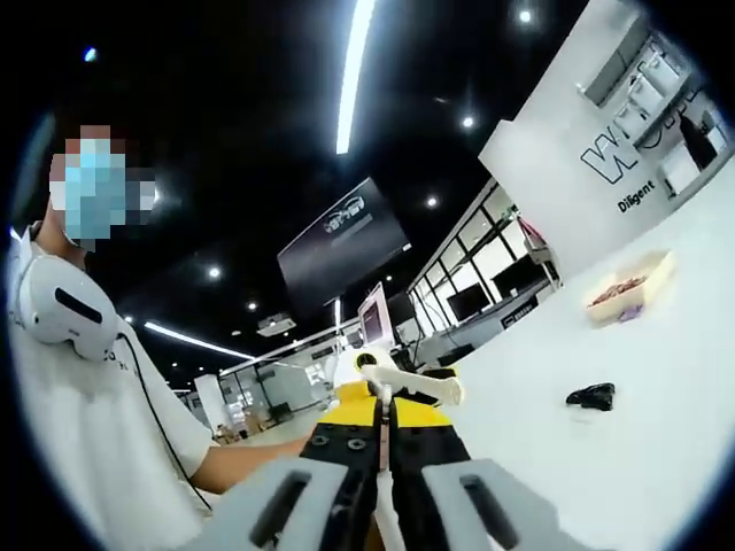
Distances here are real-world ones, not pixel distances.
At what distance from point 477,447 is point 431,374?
11.6 cm

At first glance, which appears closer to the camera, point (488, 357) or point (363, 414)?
point (363, 414)

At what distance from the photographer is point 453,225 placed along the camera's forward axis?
4492 millimetres

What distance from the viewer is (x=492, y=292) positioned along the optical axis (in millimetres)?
4050

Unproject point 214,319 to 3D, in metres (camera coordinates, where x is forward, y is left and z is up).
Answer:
(4.010, 3.354, -0.609)

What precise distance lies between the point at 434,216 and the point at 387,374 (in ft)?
13.987

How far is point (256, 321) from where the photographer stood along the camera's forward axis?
15.863 ft

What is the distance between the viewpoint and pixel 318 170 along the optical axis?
238.5 cm

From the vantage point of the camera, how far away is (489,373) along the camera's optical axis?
16.24 inches

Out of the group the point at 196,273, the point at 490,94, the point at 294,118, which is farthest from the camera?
the point at 196,273

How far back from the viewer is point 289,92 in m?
1.424

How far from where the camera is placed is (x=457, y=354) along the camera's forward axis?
236.5 cm

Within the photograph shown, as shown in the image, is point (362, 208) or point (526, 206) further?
point (526, 206)

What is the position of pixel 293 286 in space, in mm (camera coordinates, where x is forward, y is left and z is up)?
(1082, 409, 14)

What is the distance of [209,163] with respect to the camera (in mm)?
1652

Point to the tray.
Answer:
[626,293]

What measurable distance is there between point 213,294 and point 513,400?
4337 mm

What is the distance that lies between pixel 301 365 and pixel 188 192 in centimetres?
406.0
